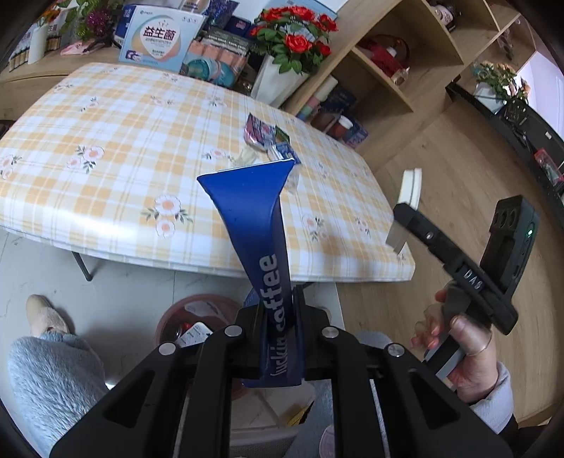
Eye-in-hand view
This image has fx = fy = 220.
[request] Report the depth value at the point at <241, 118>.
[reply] 51.2 centimeters
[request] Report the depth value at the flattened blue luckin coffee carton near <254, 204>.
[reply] 6.5 centimeters
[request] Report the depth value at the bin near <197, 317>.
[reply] 58.9 centimeters
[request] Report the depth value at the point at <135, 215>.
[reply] 24.2 centimeters
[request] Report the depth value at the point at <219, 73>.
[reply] 53.7 centimeters
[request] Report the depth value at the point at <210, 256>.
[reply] 29.0 centimeters
